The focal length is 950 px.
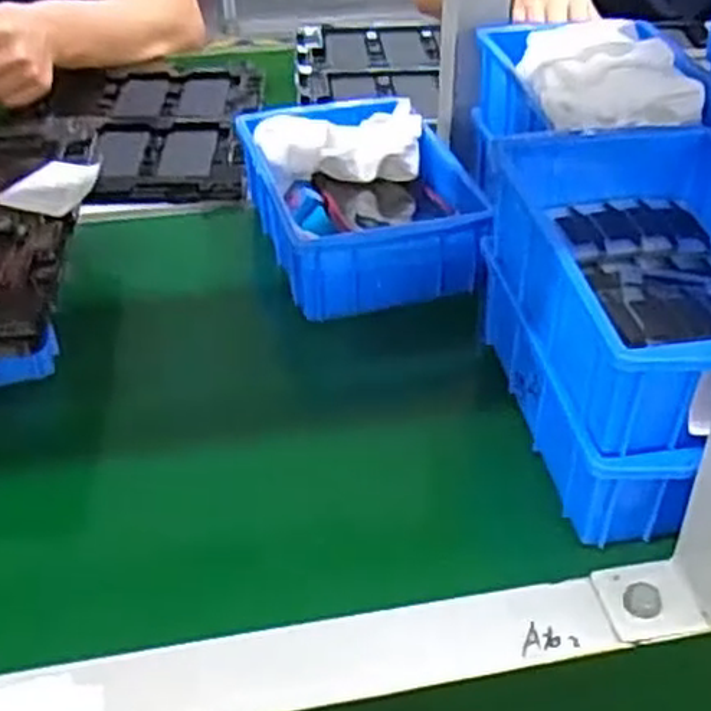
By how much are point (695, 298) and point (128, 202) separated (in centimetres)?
44.6

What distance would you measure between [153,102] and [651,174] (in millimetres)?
529

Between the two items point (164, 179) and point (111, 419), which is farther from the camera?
point (164, 179)

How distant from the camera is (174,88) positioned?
0.945m

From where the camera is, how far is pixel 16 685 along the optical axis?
406mm

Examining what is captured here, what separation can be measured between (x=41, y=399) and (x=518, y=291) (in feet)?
1.026

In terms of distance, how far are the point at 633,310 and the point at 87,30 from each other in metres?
0.667

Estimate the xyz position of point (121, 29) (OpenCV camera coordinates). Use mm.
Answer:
(-231, -323, 963)

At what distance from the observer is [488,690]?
1.294 ft

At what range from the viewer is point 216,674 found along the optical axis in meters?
0.400

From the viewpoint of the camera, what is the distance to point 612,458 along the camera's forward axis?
41.7 cm

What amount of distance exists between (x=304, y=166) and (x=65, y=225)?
0.172 m

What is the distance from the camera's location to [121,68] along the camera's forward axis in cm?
96.5

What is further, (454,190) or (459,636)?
(454,190)

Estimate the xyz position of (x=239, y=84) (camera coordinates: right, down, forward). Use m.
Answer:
(-0.111, -0.261, 0.927)

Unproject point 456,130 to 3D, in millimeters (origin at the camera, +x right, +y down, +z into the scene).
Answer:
(80, -177, 747)

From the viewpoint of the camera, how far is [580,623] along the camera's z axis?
41.6 cm

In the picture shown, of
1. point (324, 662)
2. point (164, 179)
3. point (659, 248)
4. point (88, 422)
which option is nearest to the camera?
point (324, 662)

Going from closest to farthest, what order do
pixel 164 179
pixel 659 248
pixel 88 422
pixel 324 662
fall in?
pixel 324 662, pixel 659 248, pixel 88 422, pixel 164 179

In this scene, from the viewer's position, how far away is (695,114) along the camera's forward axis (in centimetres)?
60.8

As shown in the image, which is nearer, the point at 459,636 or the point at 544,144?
the point at 459,636

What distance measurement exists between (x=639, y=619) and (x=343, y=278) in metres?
0.288

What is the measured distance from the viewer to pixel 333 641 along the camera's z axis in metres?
0.413
